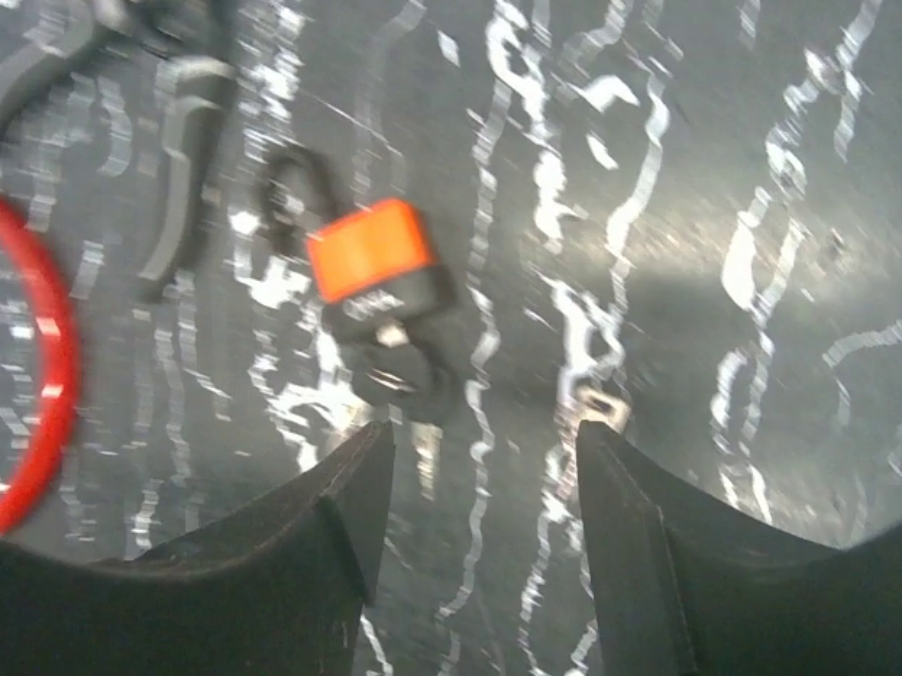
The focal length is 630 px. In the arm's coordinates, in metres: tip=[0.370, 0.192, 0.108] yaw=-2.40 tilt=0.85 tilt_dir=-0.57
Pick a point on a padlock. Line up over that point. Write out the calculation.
Padlock: at (378, 274)
Spot straight below the gripper: (534, 386)
Error right in the image ≈ -0.051 m
Error up in the image ≈ 0.041 m
Image right, in the arm's axes = (cos(yaw), sin(yaw)) = (cos(-2.40), sin(-2.40)) = (-0.737, -0.675)
Image up, in the arm's axes = (-sin(yaw), cos(yaw)) = (0.675, -0.737)
Move = error right × image right + error up × image up = -0.051 × (-0.737, -0.675) + 0.041 × (0.675, -0.737) = (0.065, 0.004) m
Goal = tip + move = (0.370, 0.192) + (0.065, 0.004) = (0.435, 0.196) m
Distance to move = √(0.065² + 0.004²) = 0.065 m
Lined up to begin with (within 0.02 m)? 0.065 ≥ 0.02, so no
